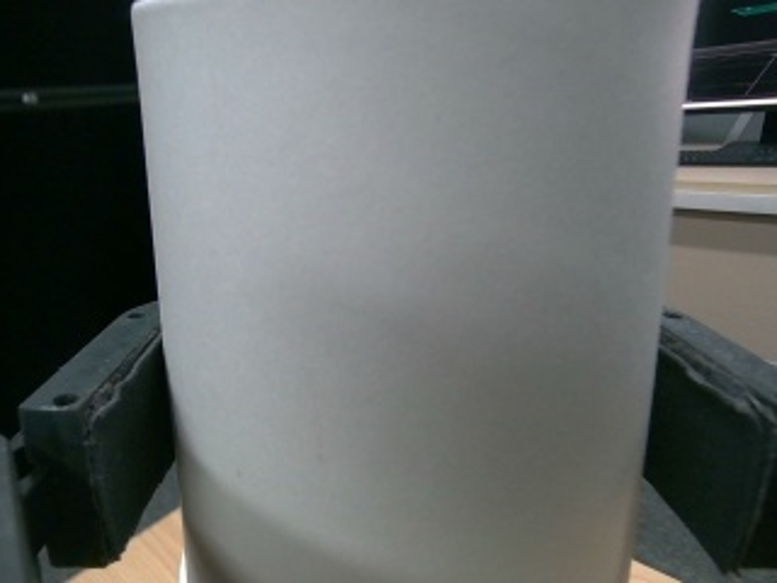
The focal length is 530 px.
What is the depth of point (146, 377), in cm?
7.5
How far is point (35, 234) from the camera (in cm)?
117.7
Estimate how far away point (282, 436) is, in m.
0.06
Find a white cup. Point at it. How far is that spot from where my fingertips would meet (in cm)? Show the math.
Where the fingertips would meet: pixel (392, 321), depth ≈ 11.2 cm
White cup: pixel (409, 292), depth ≈ 5.5 cm
Ahead = object depth - fingertip depth = 5.5 - 11.2 = -5.7 cm
Right of the fingertips ≈ -0.3 cm
Down from the fingertips ≈ -0.6 cm
Distance = sqrt(ahead^2 + right^2 + down^2) = sqrt((-5.7)^2 + (-0.3)^2 + (-0.6)^2) = 5.7 cm
